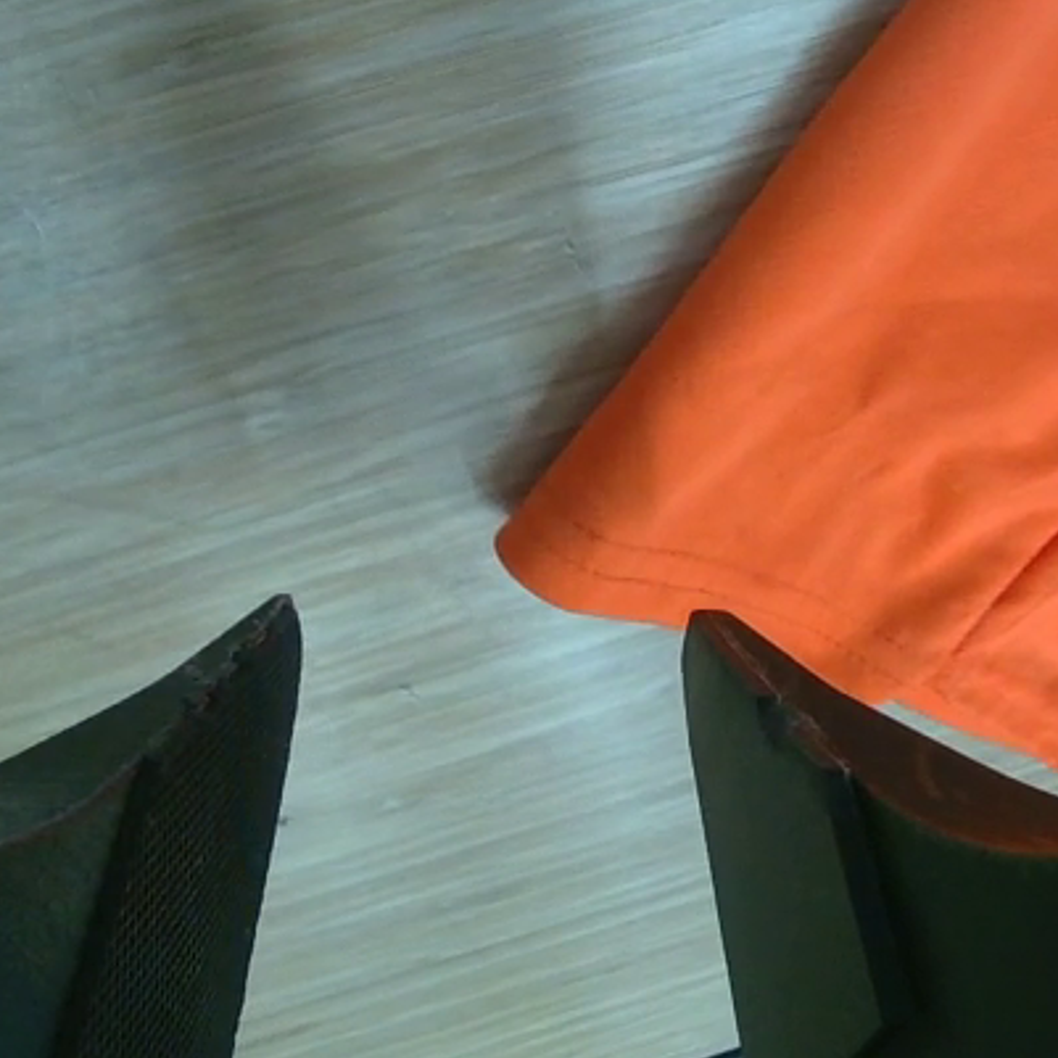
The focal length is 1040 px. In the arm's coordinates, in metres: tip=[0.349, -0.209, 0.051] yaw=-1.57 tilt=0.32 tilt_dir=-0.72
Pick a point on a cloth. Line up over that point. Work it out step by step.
Cloth: at (998, 415)
Spot straight below the gripper: (454, 468)
Error right in the image ≈ 0.099 m
Error up in the image ≈ 0.003 m
Image right, in the arm's axes = (cos(yaw), sin(yaw)) = (cos(-1.57), sin(-1.57)) = (0.001, -1.000)
Image up, in the arm's axes = (-sin(yaw), cos(yaw)) = (1.000, 0.001)
Move = error right × image right + error up × image up = 0.099 × (0.001, -1.000) + 0.003 × (1.000, 0.001) = (0.003, -0.099) m
Goal = tip + move = (0.349, -0.209) + (0.003, -0.099) = (0.352, -0.308) m
Length of the move = √(0.003² + (-0.099)²) = 0.099 m
Lined up already (within 0.02 m)? 0.099 ≥ 0.02, so no
